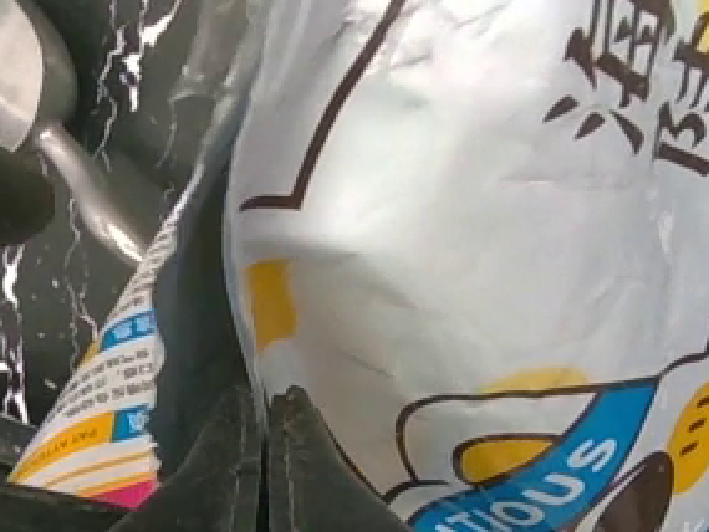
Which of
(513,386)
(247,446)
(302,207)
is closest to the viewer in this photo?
(247,446)

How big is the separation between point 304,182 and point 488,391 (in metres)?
0.05

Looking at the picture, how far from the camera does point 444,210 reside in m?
0.14

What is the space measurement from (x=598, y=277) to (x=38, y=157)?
37.8 cm

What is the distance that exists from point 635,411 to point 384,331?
54 mm

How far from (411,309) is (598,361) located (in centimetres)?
3.8

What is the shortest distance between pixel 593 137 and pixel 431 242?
32mm

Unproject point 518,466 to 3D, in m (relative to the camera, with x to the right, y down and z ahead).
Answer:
(0.028, 0.034, 0.168)

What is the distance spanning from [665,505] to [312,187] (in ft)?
0.33

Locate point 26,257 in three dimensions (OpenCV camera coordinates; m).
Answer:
(-0.170, -0.004, 0.494)

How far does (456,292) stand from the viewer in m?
0.15

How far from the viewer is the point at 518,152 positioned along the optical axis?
0.485ft

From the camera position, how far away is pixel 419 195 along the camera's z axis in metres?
0.14

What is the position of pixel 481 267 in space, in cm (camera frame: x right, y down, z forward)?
(1.9, 0.0, 15.0)

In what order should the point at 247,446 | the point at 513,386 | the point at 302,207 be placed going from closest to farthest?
the point at 247,446
the point at 302,207
the point at 513,386

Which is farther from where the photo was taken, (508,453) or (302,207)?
(508,453)

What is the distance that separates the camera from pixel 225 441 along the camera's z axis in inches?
4.59

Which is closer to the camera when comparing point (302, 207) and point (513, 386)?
point (302, 207)

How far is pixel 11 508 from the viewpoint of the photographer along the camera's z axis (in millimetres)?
96

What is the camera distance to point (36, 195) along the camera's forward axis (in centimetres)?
17.4

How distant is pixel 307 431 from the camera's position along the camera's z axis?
0.12 m

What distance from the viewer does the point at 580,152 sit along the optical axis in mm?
154

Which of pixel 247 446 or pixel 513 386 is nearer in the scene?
pixel 247 446
